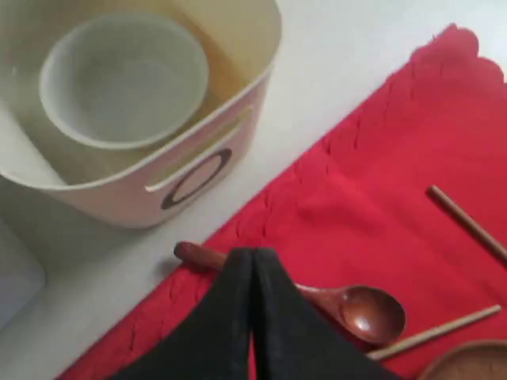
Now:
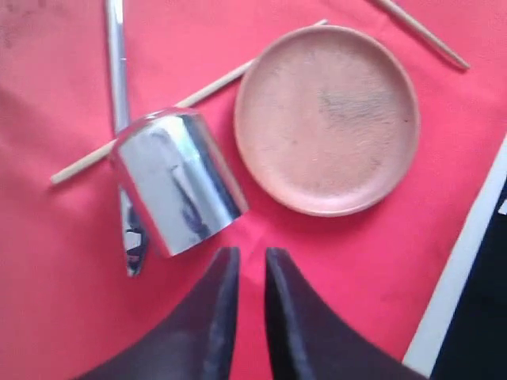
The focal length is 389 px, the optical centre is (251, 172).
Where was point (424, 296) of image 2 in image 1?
out of view
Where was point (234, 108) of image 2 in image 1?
out of view
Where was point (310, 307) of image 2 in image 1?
on the gripper
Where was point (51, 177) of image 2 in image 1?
out of view
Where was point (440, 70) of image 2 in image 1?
out of view
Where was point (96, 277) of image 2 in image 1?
out of view
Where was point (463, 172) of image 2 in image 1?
out of view
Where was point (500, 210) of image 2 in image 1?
out of view
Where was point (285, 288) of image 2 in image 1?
on the gripper
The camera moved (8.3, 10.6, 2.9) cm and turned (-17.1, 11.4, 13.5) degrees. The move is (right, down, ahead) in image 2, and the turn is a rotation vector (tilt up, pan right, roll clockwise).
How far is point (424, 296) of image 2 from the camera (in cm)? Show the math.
Match in image 1: out of view, so can't triangulate
Depth ≈ 31.5 cm
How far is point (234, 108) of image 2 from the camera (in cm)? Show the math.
Match in image 1: out of view, so can't triangulate
Depth ≈ 29.8 cm
